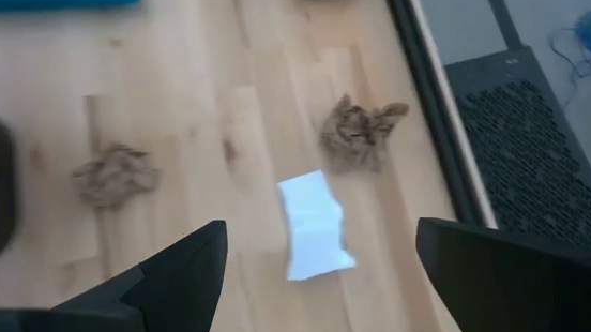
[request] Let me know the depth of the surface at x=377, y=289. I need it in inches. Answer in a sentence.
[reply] The surface at x=377, y=289 has a depth from the camera of 13.7 in.
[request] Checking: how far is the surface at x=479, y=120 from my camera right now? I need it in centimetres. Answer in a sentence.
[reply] From the lens, the surface at x=479, y=120 is about 64.8 cm away.
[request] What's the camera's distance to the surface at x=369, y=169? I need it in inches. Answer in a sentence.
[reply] In this image, the depth of the surface at x=369, y=169 is roughly 15.0 in.
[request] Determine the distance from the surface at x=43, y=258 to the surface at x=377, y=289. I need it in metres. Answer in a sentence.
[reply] A straight line from the surface at x=43, y=258 to the surface at x=377, y=289 would be 0.324 m long.
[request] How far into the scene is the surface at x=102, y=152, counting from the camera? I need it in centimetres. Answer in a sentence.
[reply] The surface at x=102, y=152 sits 32.4 cm from the camera.
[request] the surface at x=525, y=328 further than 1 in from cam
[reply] yes
